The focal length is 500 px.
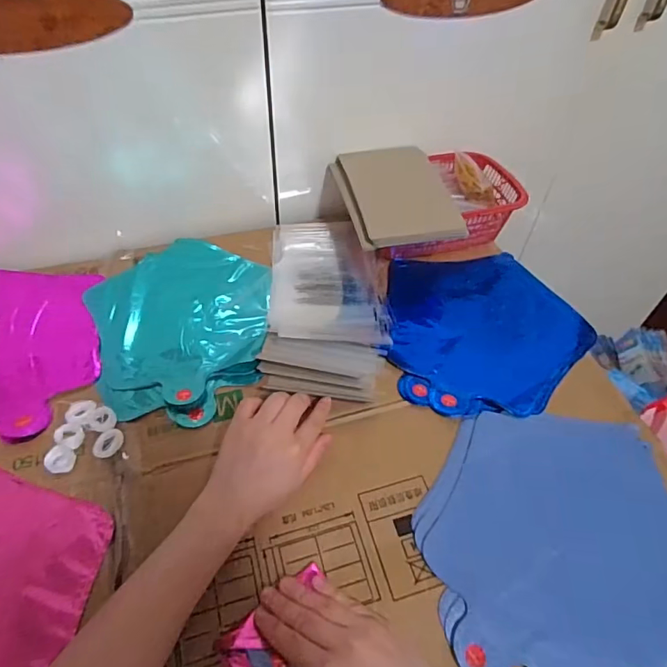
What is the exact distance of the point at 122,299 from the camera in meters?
0.60

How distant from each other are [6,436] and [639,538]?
0.59 m

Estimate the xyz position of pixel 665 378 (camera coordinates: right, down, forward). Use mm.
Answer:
(603, 80, 914)

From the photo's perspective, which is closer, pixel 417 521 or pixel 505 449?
pixel 417 521

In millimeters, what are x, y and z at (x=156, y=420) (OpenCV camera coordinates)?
(-177, 86, 494)

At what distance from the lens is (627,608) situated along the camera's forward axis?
419 mm

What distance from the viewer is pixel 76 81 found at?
0.53 meters

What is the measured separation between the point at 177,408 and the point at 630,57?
122.7cm

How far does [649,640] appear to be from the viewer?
0.40 meters

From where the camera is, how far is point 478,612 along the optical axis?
1.352ft

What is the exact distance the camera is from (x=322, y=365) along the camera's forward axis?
0.53 m

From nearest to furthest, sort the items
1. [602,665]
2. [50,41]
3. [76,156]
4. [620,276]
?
[602,665] < [50,41] < [76,156] < [620,276]

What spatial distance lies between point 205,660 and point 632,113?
4.510 ft

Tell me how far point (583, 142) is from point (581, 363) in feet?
3.29

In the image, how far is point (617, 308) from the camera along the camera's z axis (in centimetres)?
138.2

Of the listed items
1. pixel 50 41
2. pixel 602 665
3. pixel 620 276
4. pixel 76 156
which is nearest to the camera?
pixel 602 665

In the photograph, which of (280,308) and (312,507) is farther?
(280,308)

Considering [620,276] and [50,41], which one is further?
[620,276]

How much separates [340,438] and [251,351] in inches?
5.58

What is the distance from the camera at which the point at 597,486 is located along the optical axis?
475 millimetres

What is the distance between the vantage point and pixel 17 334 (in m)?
0.56

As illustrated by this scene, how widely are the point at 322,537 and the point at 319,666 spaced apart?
100 mm

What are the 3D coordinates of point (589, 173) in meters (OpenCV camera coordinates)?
(0.688, -0.431, 1.329)
